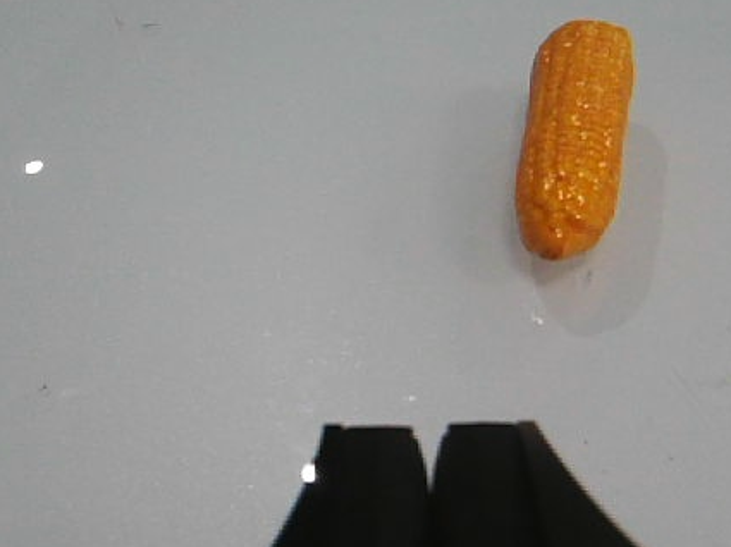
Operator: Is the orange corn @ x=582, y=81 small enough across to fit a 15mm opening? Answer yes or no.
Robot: no
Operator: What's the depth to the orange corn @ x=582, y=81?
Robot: Looks like 33.8cm.
